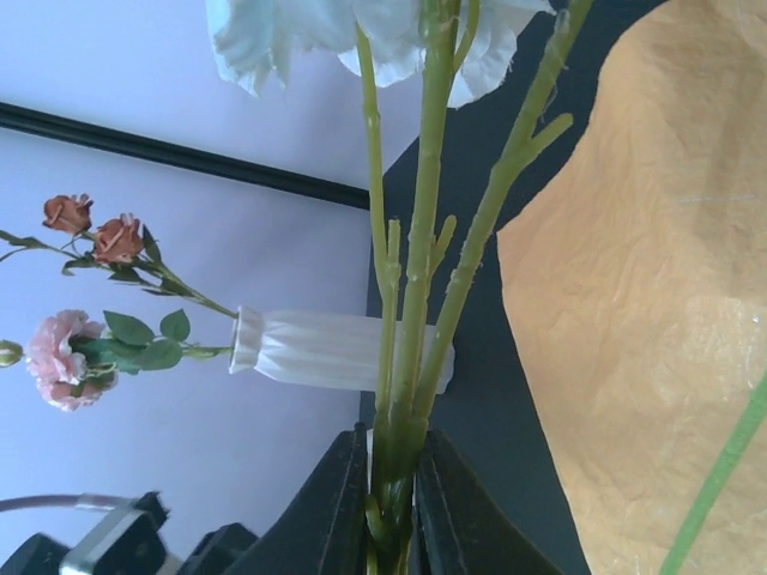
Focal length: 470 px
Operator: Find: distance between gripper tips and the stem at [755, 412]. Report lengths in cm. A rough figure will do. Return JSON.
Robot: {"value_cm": 24}
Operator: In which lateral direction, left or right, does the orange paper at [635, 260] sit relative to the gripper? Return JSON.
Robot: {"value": "right"}
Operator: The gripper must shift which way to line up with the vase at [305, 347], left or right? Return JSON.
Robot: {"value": "left"}
